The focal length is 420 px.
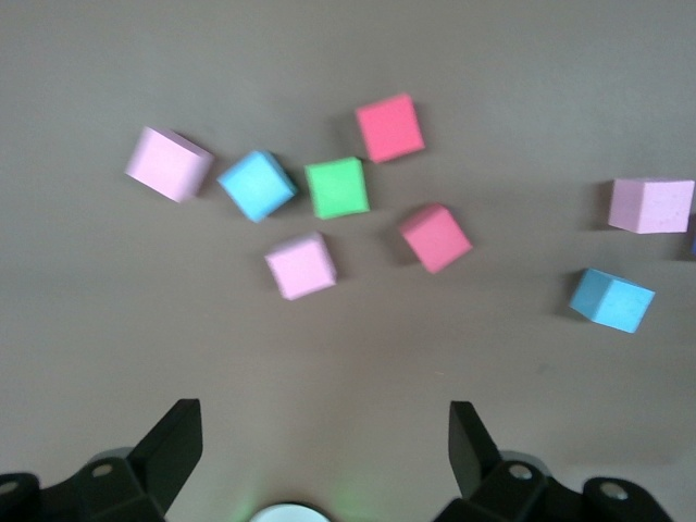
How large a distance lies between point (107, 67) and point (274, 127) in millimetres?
215

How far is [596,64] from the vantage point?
520 mm

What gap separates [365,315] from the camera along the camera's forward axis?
0.606m

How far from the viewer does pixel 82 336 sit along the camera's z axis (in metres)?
0.609

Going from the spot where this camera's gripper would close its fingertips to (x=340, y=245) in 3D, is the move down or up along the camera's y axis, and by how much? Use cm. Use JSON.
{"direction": "up", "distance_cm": 9.0}

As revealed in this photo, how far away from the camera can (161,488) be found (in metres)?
0.122

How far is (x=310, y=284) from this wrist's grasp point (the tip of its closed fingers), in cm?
37.1

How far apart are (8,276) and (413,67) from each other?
61.7cm

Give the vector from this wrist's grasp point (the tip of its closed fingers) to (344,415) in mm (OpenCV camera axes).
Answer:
(-1, 170, 486)

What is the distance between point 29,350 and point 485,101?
0.728 meters

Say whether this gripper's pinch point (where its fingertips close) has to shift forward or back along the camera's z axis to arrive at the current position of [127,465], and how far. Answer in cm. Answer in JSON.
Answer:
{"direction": "back", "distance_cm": 5.7}

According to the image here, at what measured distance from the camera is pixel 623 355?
625mm

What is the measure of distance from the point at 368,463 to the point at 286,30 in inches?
24.94

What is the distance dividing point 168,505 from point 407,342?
20.02 inches

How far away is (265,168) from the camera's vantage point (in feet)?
1.618

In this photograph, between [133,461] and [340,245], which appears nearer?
[133,461]

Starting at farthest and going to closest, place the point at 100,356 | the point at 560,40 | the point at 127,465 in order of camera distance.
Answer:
1. the point at 100,356
2. the point at 560,40
3. the point at 127,465

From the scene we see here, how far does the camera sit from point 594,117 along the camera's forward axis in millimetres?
537

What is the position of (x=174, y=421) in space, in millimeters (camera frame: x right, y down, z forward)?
(-55, 49, 131)

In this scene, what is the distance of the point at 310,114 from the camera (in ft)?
1.748

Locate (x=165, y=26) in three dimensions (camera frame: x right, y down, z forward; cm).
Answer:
(-22.3, -28.8, 50.2)

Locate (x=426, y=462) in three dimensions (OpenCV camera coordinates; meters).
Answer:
(0.121, 0.317, 0.675)

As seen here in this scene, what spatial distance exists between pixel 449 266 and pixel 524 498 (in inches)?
19.93

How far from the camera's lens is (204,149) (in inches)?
21.33

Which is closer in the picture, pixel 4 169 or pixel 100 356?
pixel 4 169

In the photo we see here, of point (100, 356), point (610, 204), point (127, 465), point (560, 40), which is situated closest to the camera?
point (127, 465)
